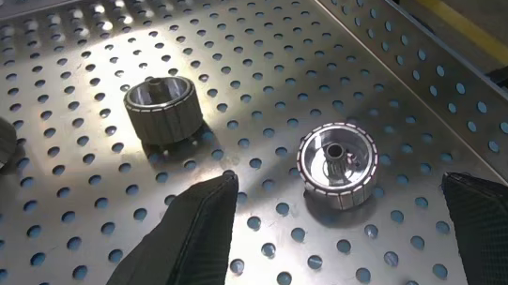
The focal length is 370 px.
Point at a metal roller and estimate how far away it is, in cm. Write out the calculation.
Location: (161, 105)
Opposite edges: (132, 122), (196, 97)
Size in the image = √((196 − 132)² + (122 − 97)²) = 69 px
True size ≈ 3.4 cm
Distance = focal length × true size / size in the image = 370 × 3.4 / 69 = 18.2 cm
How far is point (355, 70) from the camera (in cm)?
22.9
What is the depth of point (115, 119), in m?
0.204
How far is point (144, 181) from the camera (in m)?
0.179
